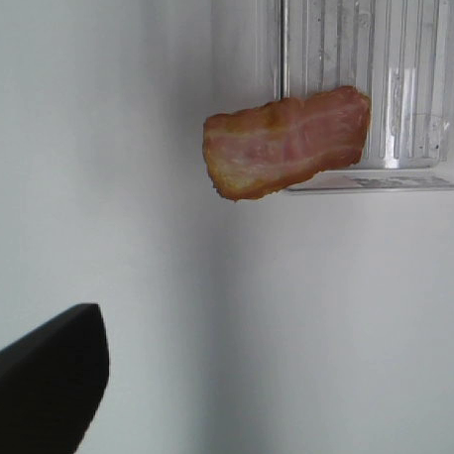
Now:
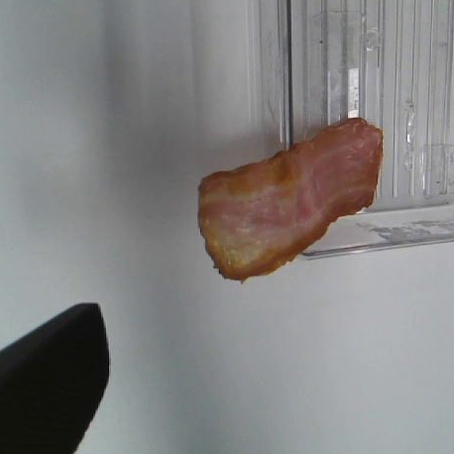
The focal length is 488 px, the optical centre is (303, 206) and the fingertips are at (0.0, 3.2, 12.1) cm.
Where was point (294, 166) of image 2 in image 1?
[282, 116]
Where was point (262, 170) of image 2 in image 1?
[254, 115]
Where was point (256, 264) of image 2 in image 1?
[247, 189]
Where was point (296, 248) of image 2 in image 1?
[283, 182]
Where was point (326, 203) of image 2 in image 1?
[316, 155]
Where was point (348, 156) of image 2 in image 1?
[339, 118]
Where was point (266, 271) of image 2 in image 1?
[255, 196]
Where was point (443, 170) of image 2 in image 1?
[426, 137]
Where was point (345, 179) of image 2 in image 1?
[335, 138]
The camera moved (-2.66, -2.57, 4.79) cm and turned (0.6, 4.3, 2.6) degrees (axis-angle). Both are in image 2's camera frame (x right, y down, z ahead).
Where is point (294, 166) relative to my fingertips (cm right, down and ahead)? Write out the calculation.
In image 1: (282, 116)
Lens distortion: small
With the camera's turn undone = (282, 116) rotated by (-0.6, -4.3, -2.6) degrees = (241, 123)
Disparity in x = 241 - 294 = -53 px
Pixels from centre = 241 - 303 = -62 px
Depth = (focal length · move right - pixels from centre · move ahead) / disparity = (488 · (-2.66) - (-62) · 4.79) / (-53) = (-1298.08 - (-296.98)) / (-53) = -1001.1 / (-53) = 18.9 cm
Right of the camera = (x - centre x) · depth / focal length = (294 - 303) · 18.9 / 488 = -0.3 cm
Down from the camera = (y - centre y) · depth / focal length = (166 - 206) · 18.9 / 488 = -1.5 cm
Offset = (right, down, depth) - fingertips = (-0.3, -1.5, 18.9) - (0.0, 3.2, 12.1) = (-0.3, -4.7, 6.8) cm
Between the fingers? no
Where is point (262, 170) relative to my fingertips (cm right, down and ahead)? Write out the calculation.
In image 1: (254, 115)
Lens distortion: small
With the camera's turn undone = (254, 115) rotated by (-0.6, -4.3, -2.6) degrees = (213, 123)
Disparity in x = 213 - 262 = -49 px
Pixels from centre = 213 - 303 = -90 px
Depth = (focal length · move right - pixels from centre · move ahead) / disparity = (488 · (-2.66) - (-90) · 4.79) / (-49) = (-1298.08 - (-431.1)) / (-49) = -866.98 / (-49) = 17.7 cm
Right of the camera = (x - centre x) · depth / focal length = (262 - 303) · 17.7 / 488 = -1.5 cm
Down from the camera = (y - centre y) · depth / focal length = (170 - 206) · 17.7 / 488 = -1.3 cm
Offset = (right, down, depth) - fingertips = (-1.5, -1.3, 17.7) - (0.0, 3.2, 12.1) = (-1.5, -4.5, 5.6) cm
Between the fingers? no
